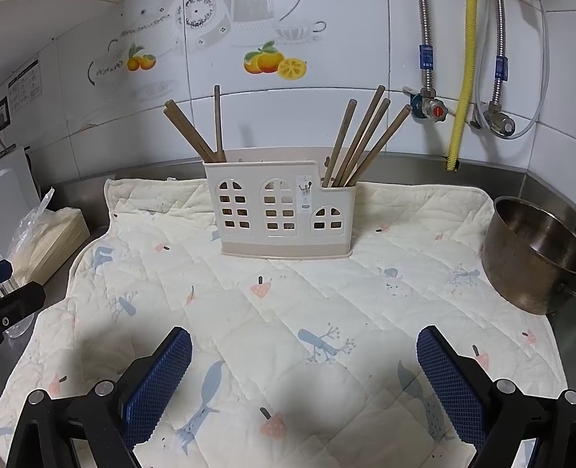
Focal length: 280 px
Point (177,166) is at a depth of forty-seven centimetres.
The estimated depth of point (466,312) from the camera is twenty-eight centimetres.
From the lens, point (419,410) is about nineteen centimetres away.
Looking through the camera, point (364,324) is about twenty-nine centimetres away.
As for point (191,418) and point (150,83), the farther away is point (150,83).
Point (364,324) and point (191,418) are twenty centimetres apart.
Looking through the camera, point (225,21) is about thirty-five centimetres away.
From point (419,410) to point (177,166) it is fifty centimetres.
